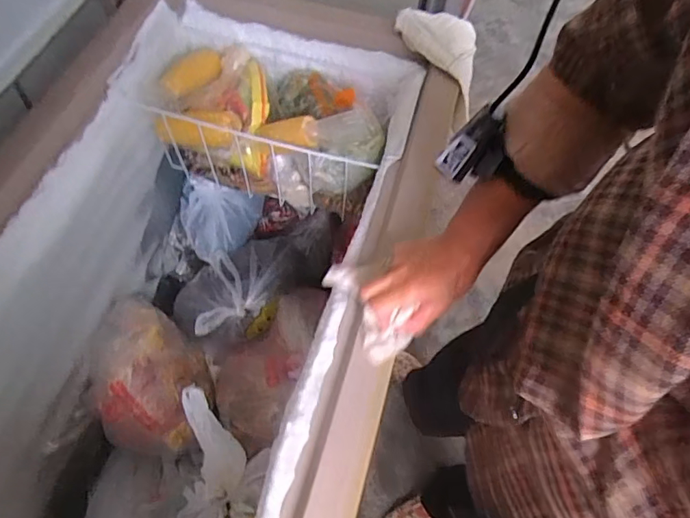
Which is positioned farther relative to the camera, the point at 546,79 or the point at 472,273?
the point at 472,273

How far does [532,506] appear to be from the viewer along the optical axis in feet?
1.21

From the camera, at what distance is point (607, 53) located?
0.33 metres

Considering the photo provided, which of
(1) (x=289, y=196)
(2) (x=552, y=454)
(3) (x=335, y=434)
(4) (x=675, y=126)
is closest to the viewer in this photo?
(4) (x=675, y=126)

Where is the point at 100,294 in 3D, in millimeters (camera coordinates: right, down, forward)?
(-372, 55, 753)

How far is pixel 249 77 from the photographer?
768 mm

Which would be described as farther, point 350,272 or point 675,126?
point 350,272

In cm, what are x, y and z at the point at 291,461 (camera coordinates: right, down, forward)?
(-4.9, 18.8, 46.2)

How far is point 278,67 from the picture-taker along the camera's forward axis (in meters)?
0.77

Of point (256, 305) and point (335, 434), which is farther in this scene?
point (256, 305)

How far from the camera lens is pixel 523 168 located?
40.6 centimetres

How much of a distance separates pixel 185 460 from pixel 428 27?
2.462 ft

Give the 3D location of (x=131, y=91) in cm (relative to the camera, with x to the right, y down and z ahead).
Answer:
(-29.4, -23.1, 68.2)

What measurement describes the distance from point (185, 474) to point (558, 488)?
62.2 centimetres

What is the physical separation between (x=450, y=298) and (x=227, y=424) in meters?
0.50

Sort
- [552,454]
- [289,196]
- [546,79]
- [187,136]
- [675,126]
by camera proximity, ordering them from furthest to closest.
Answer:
[289,196], [187,136], [546,79], [552,454], [675,126]

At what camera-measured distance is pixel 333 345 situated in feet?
1.68

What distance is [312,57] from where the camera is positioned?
0.75 metres

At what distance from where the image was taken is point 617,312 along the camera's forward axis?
0.594ft

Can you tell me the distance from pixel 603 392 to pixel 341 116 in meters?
0.54

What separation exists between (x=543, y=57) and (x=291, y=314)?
4.532 feet

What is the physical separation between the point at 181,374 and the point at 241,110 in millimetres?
428

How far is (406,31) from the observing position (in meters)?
0.71
